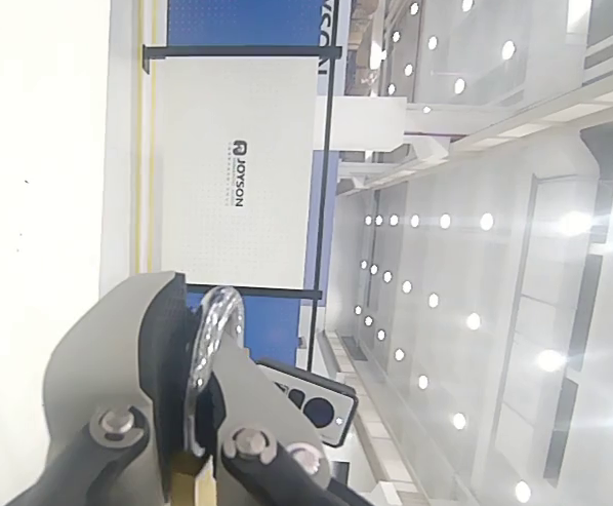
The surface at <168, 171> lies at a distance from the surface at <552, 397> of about 388 cm.
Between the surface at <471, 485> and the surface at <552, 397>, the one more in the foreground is the surface at <552, 397>.
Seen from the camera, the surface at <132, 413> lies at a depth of 8 cm.
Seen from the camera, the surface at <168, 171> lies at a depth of 311 cm.
